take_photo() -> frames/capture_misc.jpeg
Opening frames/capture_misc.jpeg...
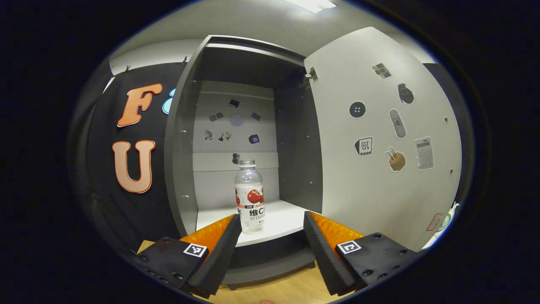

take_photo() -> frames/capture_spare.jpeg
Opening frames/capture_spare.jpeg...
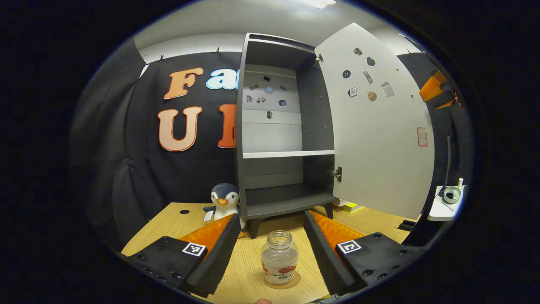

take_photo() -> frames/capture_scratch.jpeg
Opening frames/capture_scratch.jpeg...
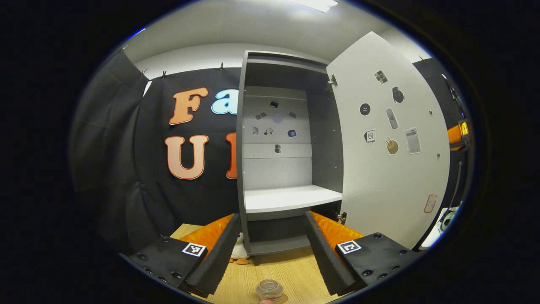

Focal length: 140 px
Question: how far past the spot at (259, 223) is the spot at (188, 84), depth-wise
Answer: 20.5 cm

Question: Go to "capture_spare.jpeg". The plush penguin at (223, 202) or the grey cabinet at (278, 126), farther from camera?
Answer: the grey cabinet

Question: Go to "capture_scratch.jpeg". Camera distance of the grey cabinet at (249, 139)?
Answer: 67.1 cm

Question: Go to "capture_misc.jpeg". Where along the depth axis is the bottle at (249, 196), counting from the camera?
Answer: 27.3 cm

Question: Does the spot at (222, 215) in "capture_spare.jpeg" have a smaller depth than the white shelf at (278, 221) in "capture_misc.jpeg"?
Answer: no

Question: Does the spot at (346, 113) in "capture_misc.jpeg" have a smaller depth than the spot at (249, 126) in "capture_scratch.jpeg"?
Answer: yes

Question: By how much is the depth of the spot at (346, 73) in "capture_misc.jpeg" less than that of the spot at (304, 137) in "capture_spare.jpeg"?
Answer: 46.8 cm

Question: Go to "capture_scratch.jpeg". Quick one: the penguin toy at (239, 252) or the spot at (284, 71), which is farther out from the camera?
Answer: the spot at (284, 71)

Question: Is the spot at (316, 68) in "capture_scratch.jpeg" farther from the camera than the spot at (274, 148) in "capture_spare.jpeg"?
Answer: no

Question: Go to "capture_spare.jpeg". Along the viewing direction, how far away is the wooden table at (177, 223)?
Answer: 43.3 cm

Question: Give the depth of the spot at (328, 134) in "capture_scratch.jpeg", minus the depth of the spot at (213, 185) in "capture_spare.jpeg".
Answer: -22.0 cm

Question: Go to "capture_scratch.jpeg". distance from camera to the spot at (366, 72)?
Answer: 26.1 cm

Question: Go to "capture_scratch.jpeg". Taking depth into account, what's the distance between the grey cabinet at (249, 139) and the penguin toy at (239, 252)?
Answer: 60.0 cm

